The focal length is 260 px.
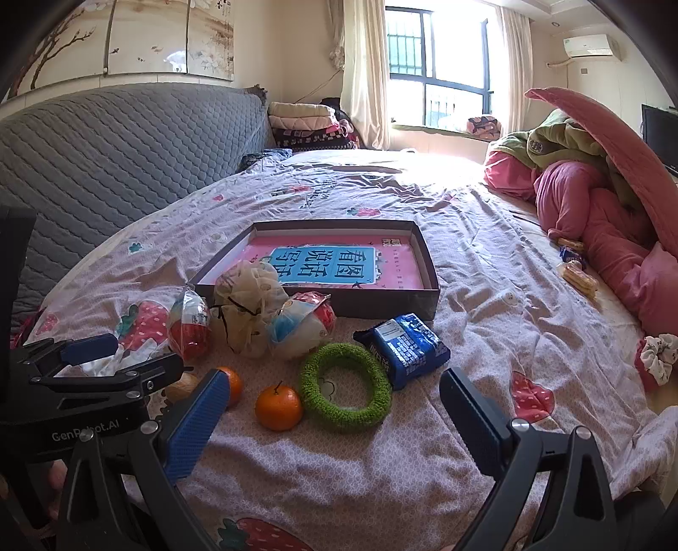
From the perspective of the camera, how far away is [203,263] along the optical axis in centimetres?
41.2

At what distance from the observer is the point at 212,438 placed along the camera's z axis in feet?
0.547

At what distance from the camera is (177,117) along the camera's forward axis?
769 millimetres

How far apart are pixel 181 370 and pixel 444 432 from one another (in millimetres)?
193

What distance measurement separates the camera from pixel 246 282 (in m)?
0.236

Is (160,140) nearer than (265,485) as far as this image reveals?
No

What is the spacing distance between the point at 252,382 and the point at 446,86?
12.946 ft

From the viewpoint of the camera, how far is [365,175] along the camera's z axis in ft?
2.639

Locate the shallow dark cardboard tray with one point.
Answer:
(423, 251)

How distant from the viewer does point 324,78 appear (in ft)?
6.733

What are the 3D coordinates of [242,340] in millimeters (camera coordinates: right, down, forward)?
(-85, 40, 223)

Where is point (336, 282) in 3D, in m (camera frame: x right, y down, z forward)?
(0.000, -0.019, 0.333)

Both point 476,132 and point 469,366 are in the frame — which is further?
point 476,132

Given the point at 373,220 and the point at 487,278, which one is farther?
the point at 373,220

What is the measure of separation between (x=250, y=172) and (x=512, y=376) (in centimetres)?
107.8

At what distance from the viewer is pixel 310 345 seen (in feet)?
0.699

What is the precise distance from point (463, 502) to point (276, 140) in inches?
87.30

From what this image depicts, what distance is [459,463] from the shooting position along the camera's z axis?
143mm
